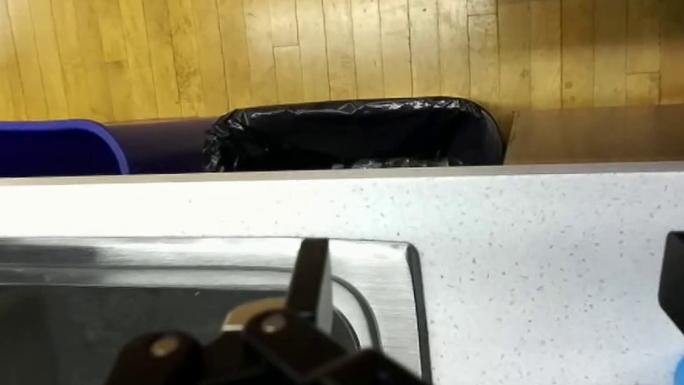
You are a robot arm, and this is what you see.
Q: I need the actual distance from the point at <390, 29> to the point at <491, 208>, not the on-screen one. [millimetres]
A: My estimate is 935 millimeters.
Q: I need the actual distance from the point at <8, 138> to the point at <543, 66>, not the on-screen one. [millimetres]
A: My estimate is 954 millimeters.
Q: I need the actual distance from the point at <627, 46> to the point at <183, 299>, not the on-screen one. [millimetres]
A: My estimate is 997 millimeters.
